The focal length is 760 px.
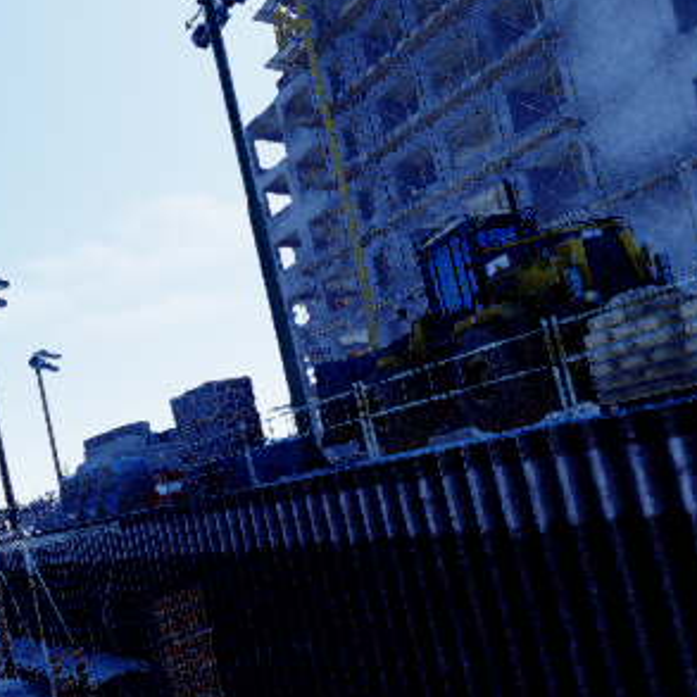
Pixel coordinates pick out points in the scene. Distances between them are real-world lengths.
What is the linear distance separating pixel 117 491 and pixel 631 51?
27557mm

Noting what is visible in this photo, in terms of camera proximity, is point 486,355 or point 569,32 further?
point 569,32

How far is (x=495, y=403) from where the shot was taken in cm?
1337

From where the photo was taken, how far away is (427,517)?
39.6 feet

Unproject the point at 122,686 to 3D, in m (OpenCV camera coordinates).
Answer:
(-6.94, 10.37, 21.75)

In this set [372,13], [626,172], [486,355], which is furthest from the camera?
[372,13]

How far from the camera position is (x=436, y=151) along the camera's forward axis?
42.0 meters

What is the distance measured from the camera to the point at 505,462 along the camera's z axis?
10776 millimetres

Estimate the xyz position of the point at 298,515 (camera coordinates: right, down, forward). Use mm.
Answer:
(-1023, 3269, 14371)

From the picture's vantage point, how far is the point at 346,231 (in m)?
47.7

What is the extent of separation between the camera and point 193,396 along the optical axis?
738 inches

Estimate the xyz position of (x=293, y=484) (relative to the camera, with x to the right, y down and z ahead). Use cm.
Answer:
(-112, 268, 1445)

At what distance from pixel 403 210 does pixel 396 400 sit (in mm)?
28981

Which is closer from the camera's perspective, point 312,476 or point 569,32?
point 312,476

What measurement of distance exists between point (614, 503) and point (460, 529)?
254cm

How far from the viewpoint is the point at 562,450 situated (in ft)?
33.0

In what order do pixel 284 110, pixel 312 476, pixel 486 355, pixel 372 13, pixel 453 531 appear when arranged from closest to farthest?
pixel 453 531 → pixel 486 355 → pixel 312 476 → pixel 372 13 → pixel 284 110

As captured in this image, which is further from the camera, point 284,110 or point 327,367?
point 284,110

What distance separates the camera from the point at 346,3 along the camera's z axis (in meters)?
46.6

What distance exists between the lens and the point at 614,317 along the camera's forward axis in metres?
10.7

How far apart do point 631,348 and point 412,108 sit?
40.1 m

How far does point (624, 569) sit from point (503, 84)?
110 feet

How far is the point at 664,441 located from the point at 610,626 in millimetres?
2531
